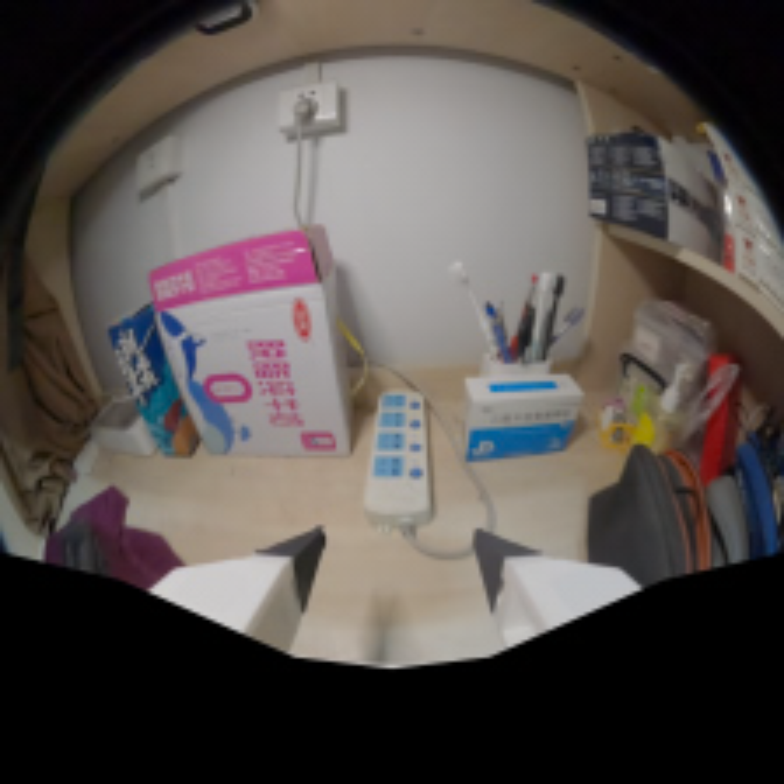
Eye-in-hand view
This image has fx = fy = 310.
Input: To spot the small blue-and-white box at [523, 414] near the beginning of an edge-to-edge sweep of the photo, should the sweep begin at the left or right edge?
a) left
b) right
Output: b
Input: If one sentence says the small blue-and-white box at [523, 414] is not left of centre and another says the small blue-and-white box at [523, 414] is not right of centre, which sentence is wrong, the second or the first?
a) the first
b) the second
Output: b
